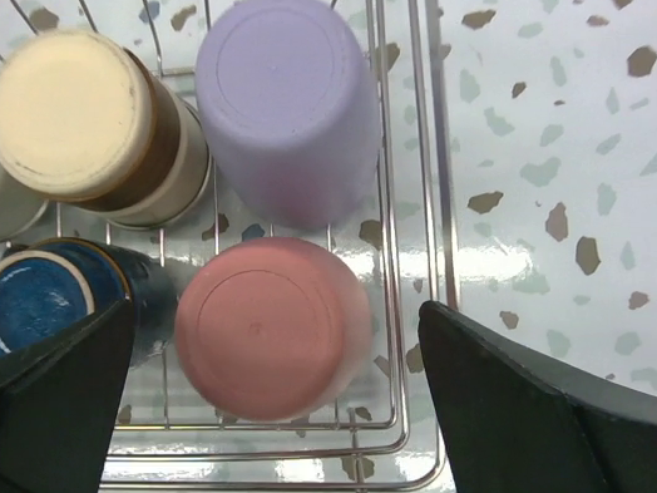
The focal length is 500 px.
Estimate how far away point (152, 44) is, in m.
0.304
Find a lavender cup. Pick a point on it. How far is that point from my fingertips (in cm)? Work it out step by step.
Where the fingertips would meet: at (274, 314), depth: about 14.9 cm
Lavender cup: at (287, 95), depth: about 15.1 cm
Ahead = object depth - fingertip depth = 15.1 - 14.9 = 0.2 cm
Right of the fingertips: about 0.4 cm
Down from the fingertips: about -6.7 cm
Straight-line distance = sqrt(ahead^2 + right^2 + down^2) = sqrt(0.2^2 + 0.4^2 + (-6.7)^2) = 6.7 cm
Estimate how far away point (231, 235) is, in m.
0.288
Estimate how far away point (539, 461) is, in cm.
7.8
